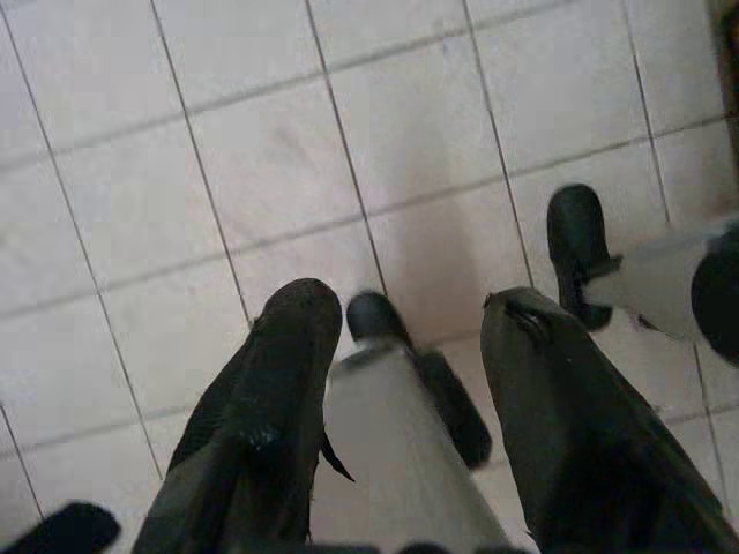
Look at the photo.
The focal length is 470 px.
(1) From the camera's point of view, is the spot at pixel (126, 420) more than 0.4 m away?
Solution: yes
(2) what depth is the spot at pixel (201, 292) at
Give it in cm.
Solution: roughly 66 cm
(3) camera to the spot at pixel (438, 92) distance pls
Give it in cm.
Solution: roughly 61 cm
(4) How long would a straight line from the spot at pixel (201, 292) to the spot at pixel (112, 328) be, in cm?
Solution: roughly 14 cm
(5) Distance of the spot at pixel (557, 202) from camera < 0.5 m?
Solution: no
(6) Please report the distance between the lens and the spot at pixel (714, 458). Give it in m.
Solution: roughly 0.65 m
